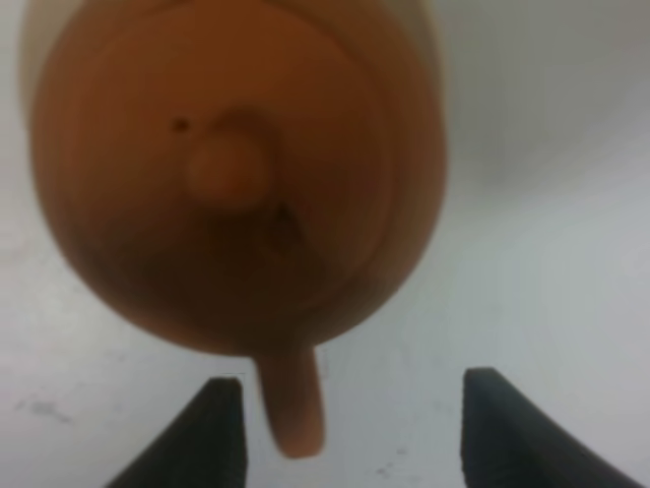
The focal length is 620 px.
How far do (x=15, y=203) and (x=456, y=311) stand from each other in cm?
13.5

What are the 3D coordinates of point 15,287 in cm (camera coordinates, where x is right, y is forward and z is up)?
(-9.1, 18.3, -1.2)

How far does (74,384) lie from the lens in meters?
0.19

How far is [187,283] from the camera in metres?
0.11

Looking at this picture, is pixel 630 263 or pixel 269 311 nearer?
pixel 269 311

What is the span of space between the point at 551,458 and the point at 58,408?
0.522ft

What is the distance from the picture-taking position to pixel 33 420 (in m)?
0.20

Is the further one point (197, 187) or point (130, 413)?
point (130, 413)

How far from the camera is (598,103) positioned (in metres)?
0.18

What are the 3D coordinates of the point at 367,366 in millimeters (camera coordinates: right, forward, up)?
(13, 201, -39)

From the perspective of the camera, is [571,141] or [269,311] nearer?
[269,311]

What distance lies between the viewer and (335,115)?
111mm

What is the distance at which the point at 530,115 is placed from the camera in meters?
0.18

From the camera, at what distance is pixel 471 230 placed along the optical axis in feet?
0.62

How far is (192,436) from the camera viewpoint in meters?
0.10

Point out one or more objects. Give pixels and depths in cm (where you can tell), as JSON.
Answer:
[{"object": "brown teapot", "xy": [235, 173], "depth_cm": 10.6}, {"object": "handle", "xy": [293, 408]}]

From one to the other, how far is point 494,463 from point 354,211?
49 mm
